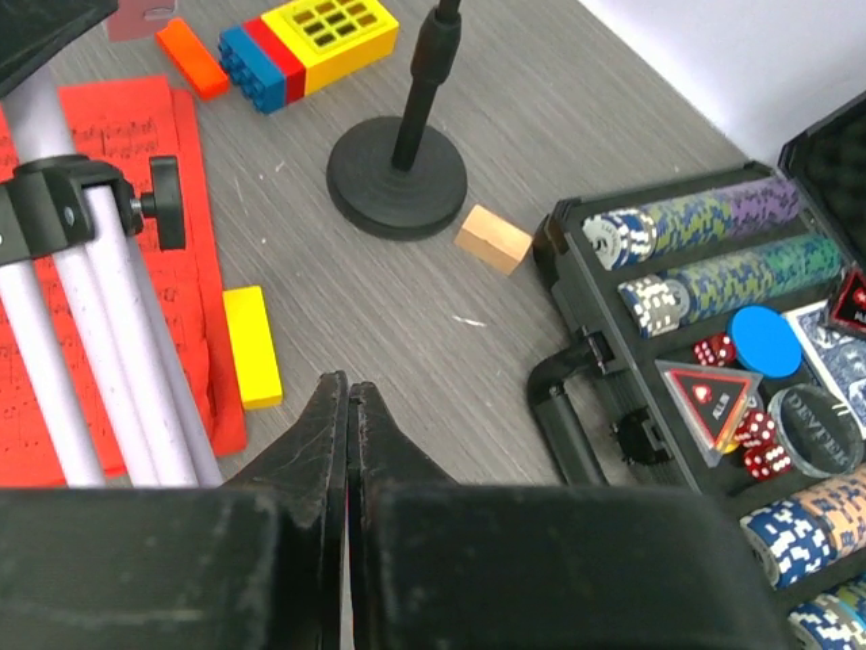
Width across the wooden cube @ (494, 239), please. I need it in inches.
Probably around 1.3 inches.

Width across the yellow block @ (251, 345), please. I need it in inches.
Probably around 1.1 inches.

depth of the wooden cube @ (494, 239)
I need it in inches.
That's 16.7 inches.

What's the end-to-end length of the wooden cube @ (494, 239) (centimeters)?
It measures roughly 5.1 centimeters.

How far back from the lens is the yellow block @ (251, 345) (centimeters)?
Approximately 36.7 centimeters.

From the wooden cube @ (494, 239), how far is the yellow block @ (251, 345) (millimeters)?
191 millimeters

